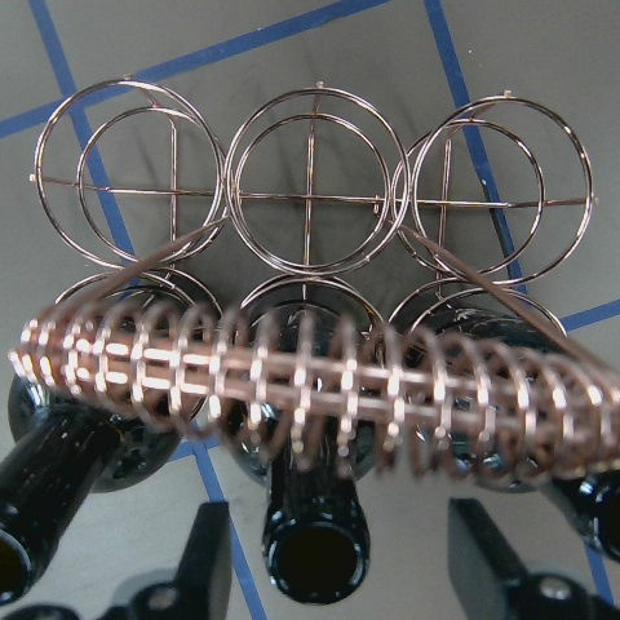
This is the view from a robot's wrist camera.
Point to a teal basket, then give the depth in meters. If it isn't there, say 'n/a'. n/a
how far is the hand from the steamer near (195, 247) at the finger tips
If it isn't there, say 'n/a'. n/a
